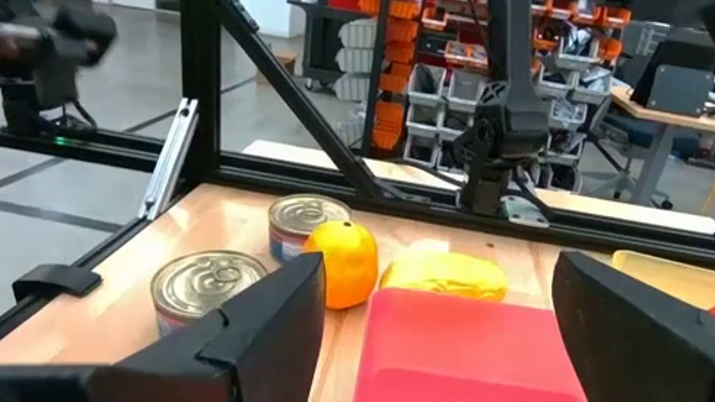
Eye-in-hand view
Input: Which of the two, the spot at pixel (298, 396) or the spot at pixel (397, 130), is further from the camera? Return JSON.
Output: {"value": "spot at pixel (397, 130)"}
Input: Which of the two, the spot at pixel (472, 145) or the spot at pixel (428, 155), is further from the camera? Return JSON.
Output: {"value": "spot at pixel (428, 155)"}
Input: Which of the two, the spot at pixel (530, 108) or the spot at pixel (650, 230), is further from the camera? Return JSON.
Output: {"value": "spot at pixel (650, 230)"}
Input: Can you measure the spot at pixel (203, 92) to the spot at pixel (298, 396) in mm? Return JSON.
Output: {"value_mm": 548}
